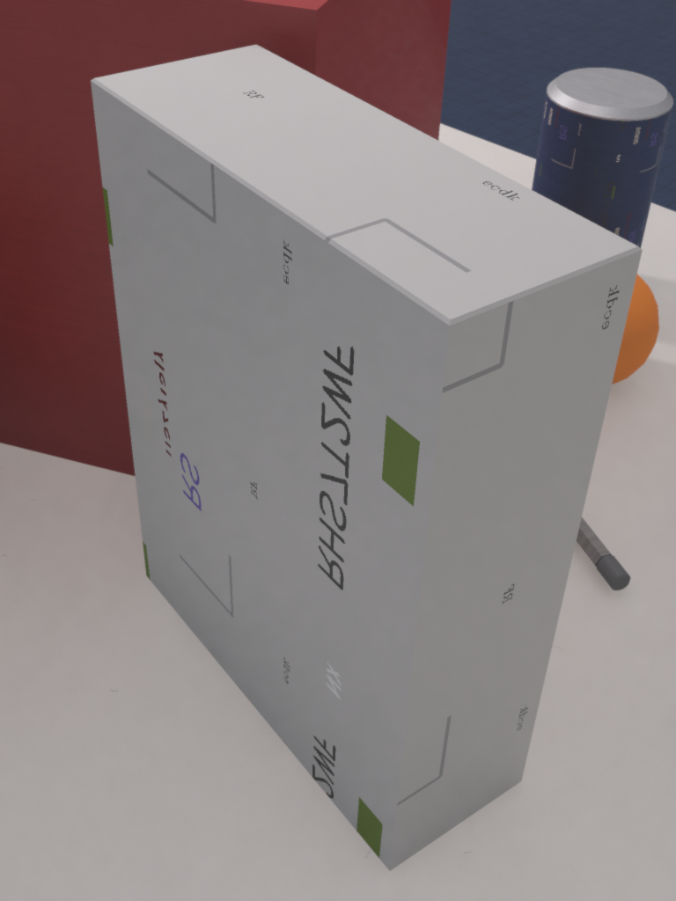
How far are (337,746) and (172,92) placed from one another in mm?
209

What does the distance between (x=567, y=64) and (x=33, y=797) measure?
8.905 feet

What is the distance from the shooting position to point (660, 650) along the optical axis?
43.4cm

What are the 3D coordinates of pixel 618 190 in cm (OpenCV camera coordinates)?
(14.8, -13.7, 57.9)

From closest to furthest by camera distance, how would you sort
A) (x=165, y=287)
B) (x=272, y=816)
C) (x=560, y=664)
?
(x=165, y=287) < (x=272, y=816) < (x=560, y=664)

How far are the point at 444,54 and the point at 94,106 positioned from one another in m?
0.265

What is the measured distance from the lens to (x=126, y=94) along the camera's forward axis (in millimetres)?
317

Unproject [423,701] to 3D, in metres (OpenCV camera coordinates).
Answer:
(0.024, 0.070, 0.307)

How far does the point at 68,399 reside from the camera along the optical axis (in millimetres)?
492

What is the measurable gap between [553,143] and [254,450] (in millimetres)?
333

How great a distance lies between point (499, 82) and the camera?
265.3cm

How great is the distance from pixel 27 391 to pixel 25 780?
0.187 m

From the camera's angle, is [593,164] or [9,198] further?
[593,164]

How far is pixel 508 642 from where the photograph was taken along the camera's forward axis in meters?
0.320

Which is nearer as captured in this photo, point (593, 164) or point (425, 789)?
point (425, 789)

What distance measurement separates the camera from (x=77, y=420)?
1.632ft

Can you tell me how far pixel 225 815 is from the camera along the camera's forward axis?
371 millimetres

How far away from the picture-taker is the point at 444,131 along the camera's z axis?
0.833 m

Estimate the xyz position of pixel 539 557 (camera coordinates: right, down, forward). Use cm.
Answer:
(5.6, 3.0, 30.3)

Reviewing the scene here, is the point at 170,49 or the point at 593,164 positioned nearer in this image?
the point at 170,49

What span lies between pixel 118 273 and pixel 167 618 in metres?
0.148

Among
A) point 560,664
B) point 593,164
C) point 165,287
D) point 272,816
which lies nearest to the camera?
point 165,287

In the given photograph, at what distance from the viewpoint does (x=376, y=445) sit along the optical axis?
0.267m
